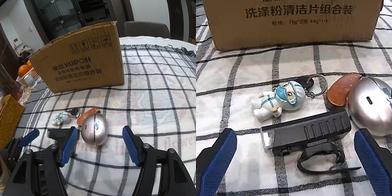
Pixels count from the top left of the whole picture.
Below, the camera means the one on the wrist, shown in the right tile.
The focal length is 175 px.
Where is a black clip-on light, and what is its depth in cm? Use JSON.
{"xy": [309, 130], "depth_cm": 12.6}
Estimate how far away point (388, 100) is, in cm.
13.8
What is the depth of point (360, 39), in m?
0.239
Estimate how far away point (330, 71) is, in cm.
20.4
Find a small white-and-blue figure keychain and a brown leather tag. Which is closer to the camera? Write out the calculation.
Small white-and-blue figure keychain: at (281, 100), depth ≈ 15.1 cm
Brown leather tag: at (341, 88), depth ≈ 17.2 cm
Depths: 15.1 < 17.2
Closer: small white-and-blue figure keychain
